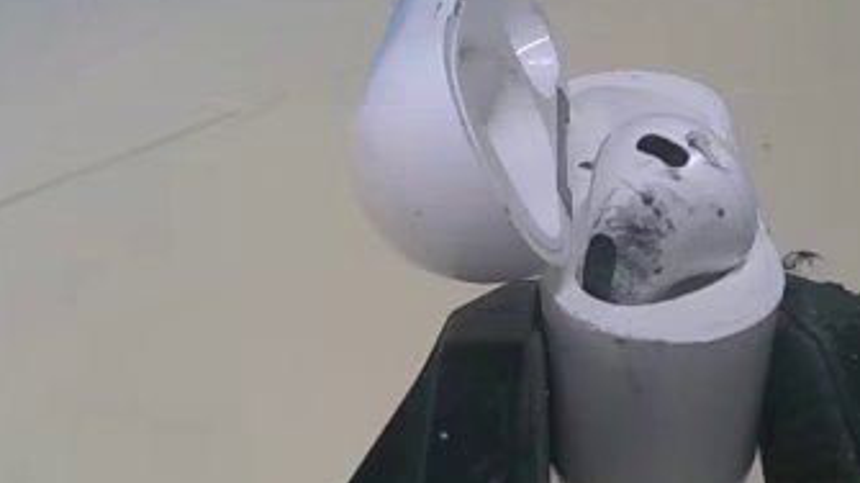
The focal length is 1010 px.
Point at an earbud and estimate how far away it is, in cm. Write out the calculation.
Location: (668, 214)
Opposite edges: (584, 210), (756, 210)
Size in pixels = 756 − 584 = 172 px
True size ≈ 1.3 cm
Depth = focal length × true size / size in pixels = 1010 × 1.3 / 172 = 7.6 cm
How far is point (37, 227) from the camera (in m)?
0.250
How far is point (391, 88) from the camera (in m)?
0.074
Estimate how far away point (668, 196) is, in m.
0.076
